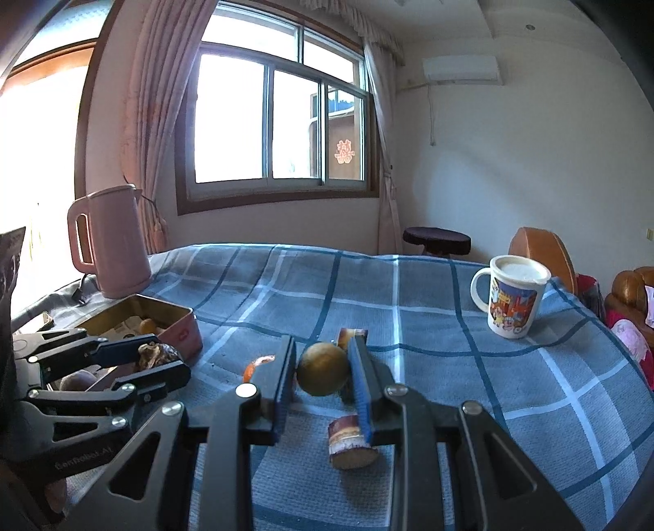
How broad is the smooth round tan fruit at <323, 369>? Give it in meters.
I'd estimate 0.023 m.
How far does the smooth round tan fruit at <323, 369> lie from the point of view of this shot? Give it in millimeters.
The smooth round tan fruit at <323, 369> sits about 107 mm away.
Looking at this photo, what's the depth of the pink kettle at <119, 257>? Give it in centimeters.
It's 39.4 cm away.
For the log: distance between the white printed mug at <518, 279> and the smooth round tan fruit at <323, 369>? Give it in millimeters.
Roughly 283 mm in a straight line.
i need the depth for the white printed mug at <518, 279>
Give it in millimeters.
Approximately 239 mm.
